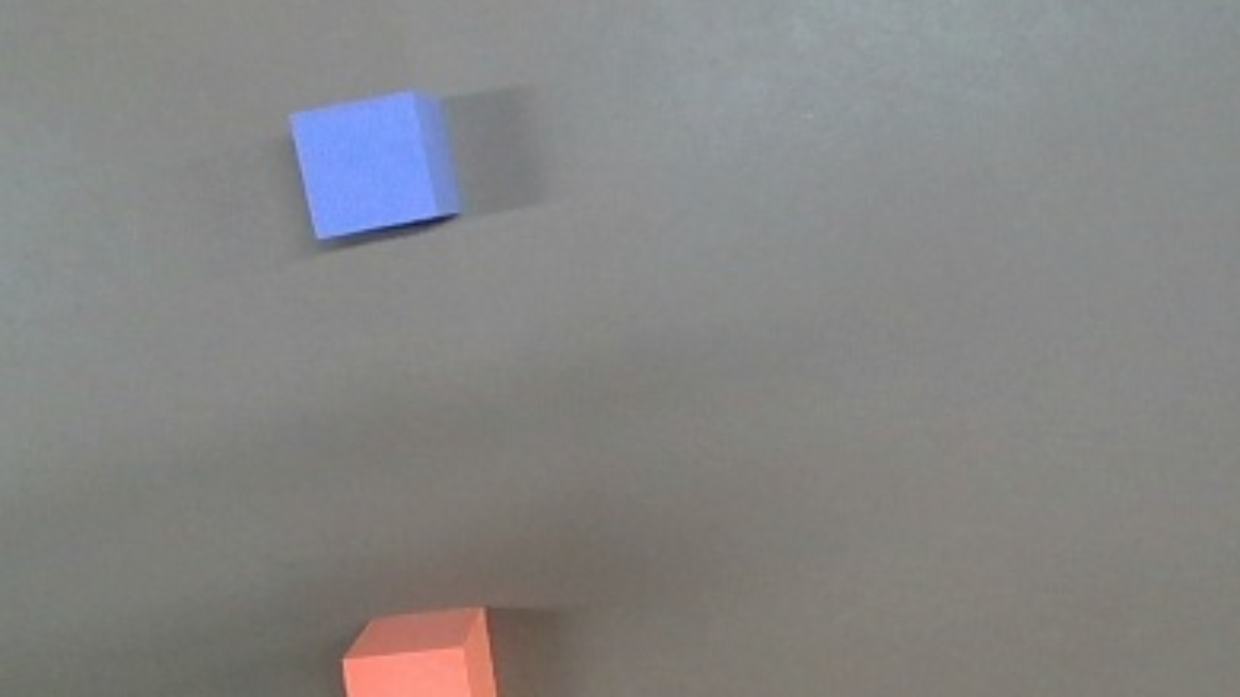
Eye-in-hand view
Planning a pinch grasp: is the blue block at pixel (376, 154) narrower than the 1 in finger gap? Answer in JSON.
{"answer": false}
